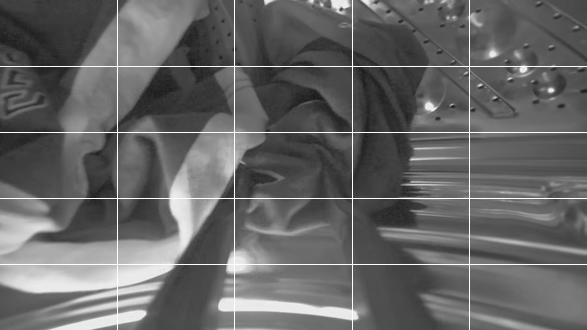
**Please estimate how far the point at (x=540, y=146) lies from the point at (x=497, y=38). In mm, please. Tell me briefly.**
~107mm

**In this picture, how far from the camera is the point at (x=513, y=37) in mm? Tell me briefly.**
The camera is 200mm from the point at (x=513, y=37).

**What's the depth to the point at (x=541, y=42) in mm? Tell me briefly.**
The point at (x=541, y=42) sits about 186mm away.

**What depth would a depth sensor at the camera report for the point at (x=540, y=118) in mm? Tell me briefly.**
The point at (x=540, y=118) sits about 190mm away.

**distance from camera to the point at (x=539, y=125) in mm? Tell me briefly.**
190mm from the camera.

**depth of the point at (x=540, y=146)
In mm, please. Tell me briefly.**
The camera is 189mm from the point at (x=540, y=146).

